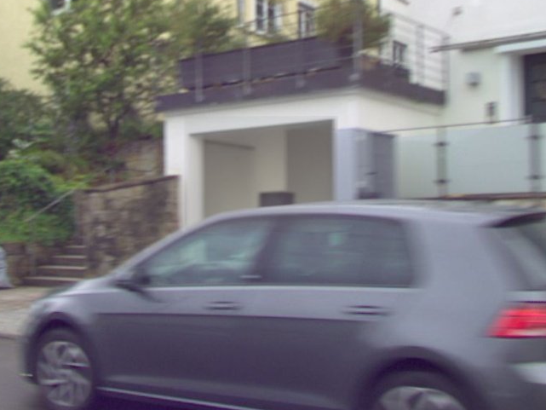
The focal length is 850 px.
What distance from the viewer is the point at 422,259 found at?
176 inches

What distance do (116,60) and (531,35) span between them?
7.56 meters

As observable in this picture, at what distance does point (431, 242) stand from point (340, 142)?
6053 mm

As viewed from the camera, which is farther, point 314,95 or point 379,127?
point 314,95

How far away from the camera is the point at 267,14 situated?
43.3ft

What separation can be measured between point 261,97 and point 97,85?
4608mm

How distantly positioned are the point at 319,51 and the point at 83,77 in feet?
19.1

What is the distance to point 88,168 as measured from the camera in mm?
16365

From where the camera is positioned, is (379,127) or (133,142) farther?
(133,142)

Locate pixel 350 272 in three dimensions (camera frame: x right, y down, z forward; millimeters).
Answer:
(405, 354, 4707)

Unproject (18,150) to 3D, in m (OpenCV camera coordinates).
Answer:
(-4.72, -0.99, 15.29)

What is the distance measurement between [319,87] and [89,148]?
6.11 metres

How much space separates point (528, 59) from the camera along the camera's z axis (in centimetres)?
1402

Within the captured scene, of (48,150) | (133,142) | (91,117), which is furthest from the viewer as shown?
(91,117)

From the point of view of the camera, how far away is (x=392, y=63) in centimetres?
1280

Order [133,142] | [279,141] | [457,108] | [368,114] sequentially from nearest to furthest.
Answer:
[368,114]
[279,141]
[457,108]
[133,142]

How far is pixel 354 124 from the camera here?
1036 cm

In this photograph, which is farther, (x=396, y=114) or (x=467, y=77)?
(x=467, y=77)

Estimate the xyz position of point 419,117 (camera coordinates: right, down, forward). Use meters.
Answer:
(2.29, -1.37, 13.96)

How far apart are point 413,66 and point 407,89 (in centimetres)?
157

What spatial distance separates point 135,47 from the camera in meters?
16.1

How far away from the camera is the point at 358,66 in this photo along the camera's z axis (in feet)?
39.5

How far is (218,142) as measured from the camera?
14052 millimetres
